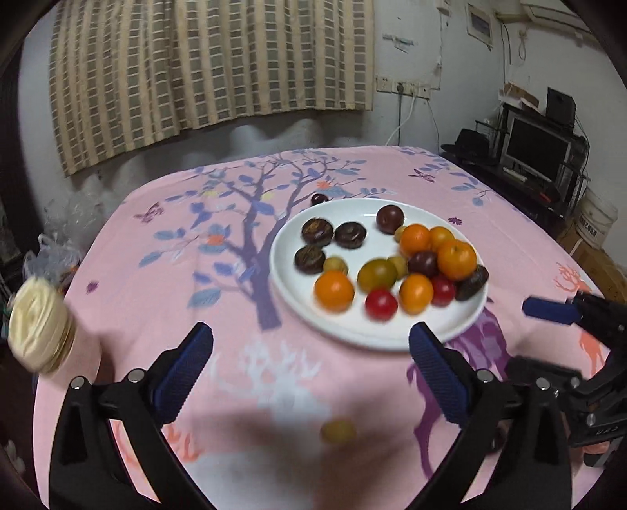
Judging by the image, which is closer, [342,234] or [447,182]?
[342,234]

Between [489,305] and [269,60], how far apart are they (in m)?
0.969

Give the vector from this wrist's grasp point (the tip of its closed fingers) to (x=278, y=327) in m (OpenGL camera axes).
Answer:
(-0.031, -0.033, -0.097)

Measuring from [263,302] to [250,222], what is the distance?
160 mm

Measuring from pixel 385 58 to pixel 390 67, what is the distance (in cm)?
5.6

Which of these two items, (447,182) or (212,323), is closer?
(212,323)

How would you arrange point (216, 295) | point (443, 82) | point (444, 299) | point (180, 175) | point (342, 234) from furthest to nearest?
1. point (443, 82)
2. point (180, 175)
3. point (342, 234)
4. point (216, 295)
5. point (444, 299)

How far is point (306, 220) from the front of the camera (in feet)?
1.068

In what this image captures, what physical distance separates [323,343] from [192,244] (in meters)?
0.240

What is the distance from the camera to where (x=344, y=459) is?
5.20 inches

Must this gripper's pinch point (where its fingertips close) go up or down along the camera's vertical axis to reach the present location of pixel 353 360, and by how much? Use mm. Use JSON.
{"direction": "down", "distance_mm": 55}

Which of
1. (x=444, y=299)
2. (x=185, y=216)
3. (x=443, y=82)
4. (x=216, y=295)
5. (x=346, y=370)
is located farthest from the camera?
(x=443, y=82)

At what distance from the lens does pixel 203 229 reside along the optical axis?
1.167 feet

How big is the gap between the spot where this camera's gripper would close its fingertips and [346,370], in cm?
9.1

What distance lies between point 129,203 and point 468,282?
64.6 centimetres

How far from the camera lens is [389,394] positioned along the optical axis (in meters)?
0.170

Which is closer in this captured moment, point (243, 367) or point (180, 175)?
point (243, 367)

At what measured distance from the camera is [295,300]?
21.2cm

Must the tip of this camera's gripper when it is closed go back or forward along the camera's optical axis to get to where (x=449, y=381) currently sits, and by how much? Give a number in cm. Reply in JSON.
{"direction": "back", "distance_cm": 6.2}

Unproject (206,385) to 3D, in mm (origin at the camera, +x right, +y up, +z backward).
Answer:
(-92, -112, -177)

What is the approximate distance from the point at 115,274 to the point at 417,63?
1421 millimetres

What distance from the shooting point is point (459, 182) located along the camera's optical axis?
1.563 feet

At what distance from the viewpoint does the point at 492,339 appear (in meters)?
0.195

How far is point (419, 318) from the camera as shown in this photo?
0.220m

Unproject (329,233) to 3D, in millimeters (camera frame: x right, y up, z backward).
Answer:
(24, 31, -304)

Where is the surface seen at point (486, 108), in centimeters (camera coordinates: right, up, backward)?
(110.2, 93.2, -97.8)

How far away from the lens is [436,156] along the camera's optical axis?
0.613 meters
